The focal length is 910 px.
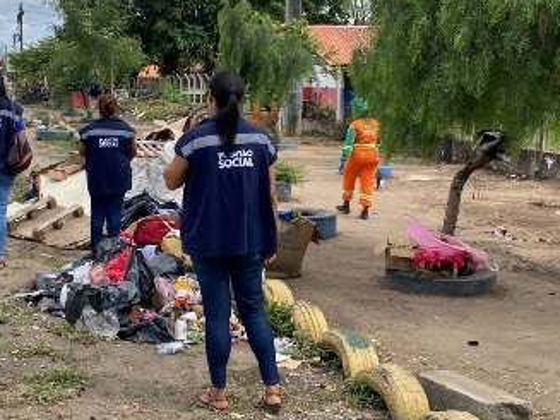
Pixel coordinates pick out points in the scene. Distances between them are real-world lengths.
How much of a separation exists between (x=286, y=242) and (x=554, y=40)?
2.90 m

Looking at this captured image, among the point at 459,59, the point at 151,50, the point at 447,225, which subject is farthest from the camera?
the point at 151,50

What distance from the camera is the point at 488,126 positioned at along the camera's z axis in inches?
347

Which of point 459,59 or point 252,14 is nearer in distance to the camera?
point 459,59

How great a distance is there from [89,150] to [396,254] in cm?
307

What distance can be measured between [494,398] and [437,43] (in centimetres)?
412

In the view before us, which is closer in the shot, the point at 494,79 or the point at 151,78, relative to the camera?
the point at 494,79

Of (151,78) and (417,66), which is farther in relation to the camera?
(151,78)

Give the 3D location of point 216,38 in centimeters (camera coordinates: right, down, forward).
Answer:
(-307, -832, 4428)

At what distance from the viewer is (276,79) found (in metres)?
26.1

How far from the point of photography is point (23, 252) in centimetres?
916

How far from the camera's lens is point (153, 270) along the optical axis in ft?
23.4

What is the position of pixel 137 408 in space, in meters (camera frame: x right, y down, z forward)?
(-0.80, 1.12, 5.10)

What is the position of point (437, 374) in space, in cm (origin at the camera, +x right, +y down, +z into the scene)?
(90, 95, 543)

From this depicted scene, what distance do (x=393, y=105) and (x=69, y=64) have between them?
26.6m

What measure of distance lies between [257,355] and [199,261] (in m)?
0.64

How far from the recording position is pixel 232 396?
17.7 feet

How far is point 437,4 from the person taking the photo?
8.19 m

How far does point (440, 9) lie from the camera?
8.00 m

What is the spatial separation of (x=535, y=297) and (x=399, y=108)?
215 cm

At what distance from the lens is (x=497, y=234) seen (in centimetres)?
1249

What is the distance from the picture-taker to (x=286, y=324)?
686 centimetres

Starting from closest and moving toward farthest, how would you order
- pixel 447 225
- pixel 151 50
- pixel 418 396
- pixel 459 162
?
pixel 418 396, pixel 447 225, pixel 459 162, pixel 151 50
